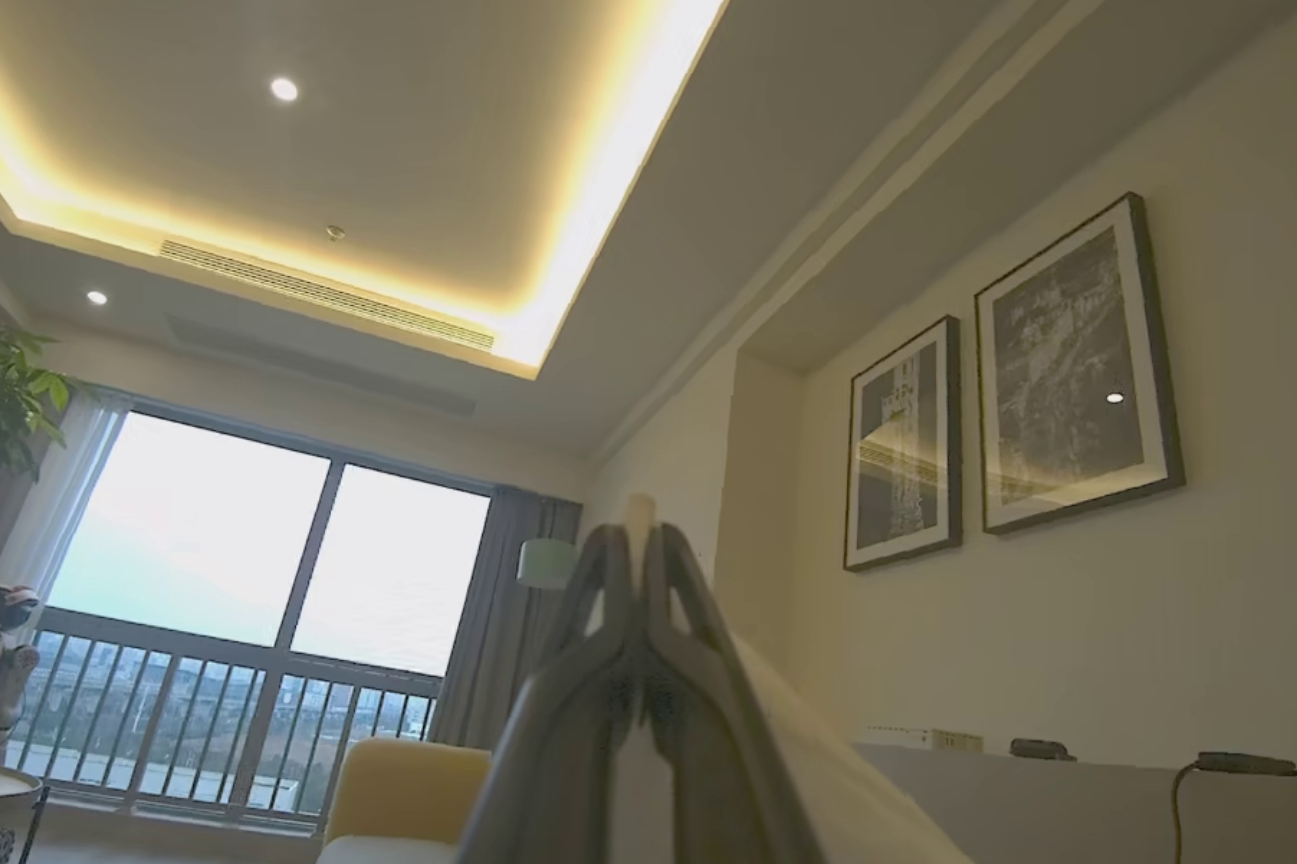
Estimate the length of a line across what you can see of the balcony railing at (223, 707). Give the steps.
True size: about 82.2 cm
Endpoints: (205, 812), (236, 641)
Size in pixels = sqrt((236 - 205)^2 + (812 - 641)^2) = 174 px
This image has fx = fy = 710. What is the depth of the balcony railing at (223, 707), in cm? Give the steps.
Depth = focal length * true size / size in pixels = 710 * 82.2 / 174 = 335.4 cm
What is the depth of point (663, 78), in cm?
196.3
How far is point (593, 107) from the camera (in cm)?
209.0
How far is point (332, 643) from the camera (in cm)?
374.0
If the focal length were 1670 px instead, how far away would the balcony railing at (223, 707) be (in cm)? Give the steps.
Depth = focal length * true size / size in pixels = 1670 * 82.2 / 174 = 788.9 cm
